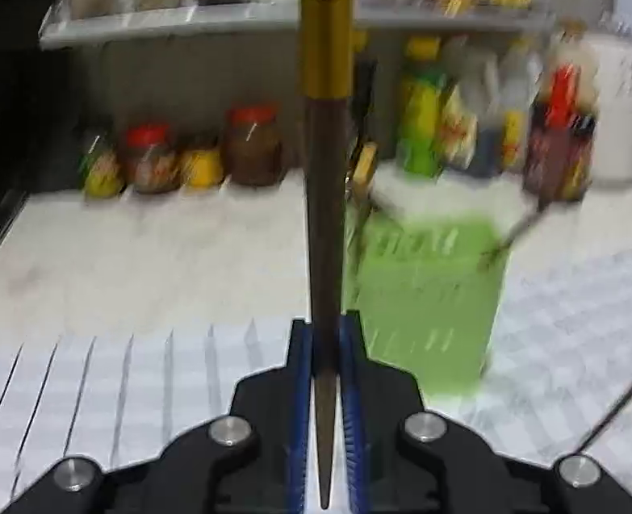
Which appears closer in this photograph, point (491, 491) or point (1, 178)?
point (491, 491)

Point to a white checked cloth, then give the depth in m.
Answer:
[63,396], 0.381 m

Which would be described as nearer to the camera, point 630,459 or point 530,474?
point 530,474

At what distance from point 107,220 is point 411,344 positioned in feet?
1.705

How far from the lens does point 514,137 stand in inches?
32.14

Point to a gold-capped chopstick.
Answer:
(325, 186)

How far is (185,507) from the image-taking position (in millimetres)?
64

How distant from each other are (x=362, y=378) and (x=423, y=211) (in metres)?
0.649

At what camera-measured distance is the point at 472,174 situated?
0.829m

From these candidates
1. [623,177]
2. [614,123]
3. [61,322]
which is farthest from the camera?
[623,177]

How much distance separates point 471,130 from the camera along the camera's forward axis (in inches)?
31.19

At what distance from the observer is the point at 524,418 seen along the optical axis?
0.365 metres

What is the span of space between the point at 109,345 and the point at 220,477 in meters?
0.422

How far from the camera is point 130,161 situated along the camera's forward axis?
2.419 feet

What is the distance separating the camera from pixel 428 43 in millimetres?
746

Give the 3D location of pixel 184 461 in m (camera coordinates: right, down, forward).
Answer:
(-0.021, 0.033, 0.073)

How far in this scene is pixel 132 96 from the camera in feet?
2.433

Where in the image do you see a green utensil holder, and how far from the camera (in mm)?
(425, 300), 346 mm

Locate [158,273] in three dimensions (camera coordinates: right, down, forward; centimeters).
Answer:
(-18.7, 2.2, 57.2)
